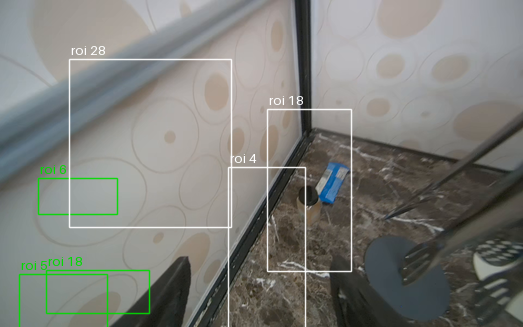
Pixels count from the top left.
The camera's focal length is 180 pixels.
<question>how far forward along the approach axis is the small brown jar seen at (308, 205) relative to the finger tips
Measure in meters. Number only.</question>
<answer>0.255</answer>
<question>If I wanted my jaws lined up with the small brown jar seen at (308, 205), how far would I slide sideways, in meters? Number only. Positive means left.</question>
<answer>-0.108</answer>
